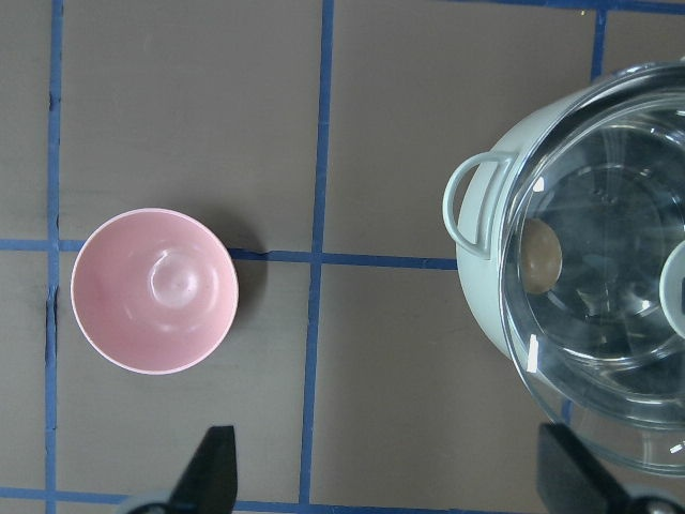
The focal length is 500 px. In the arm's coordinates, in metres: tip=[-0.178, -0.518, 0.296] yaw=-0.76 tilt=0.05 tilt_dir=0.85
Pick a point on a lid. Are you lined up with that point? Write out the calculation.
Lid: pixel (593, 256)
Where the gripper would land: (360, 303)
Offset right in the picture ≈ 0.196 m
Offset up in the picture ≈ 0.043 m
Picture right, in the arm's axes = (cos(yaw), sin(yaw)) = (cos(-0.76), sin(-0.76)) = (0.725, -0.689)
Picture up, in the arm's axes = (-sin(yaw), cos(yaw)) = (0.689, 0.725)
Move = offset right × picture right + offset up × picture up = 0.196 × (0.725, -0.689) + 0.043 × (0.689, 0.725) = (0.172, -0.104) m
New position = tip + move = (-0.178, -0.518) + (0.172, -0.104) = (-0.006, -0.622) m
Distance to move = √(0.172² + (-0.104)²) = 0.201 m
Lined up (within 0.02 m)? 0.201 ≥ 0.02, so no
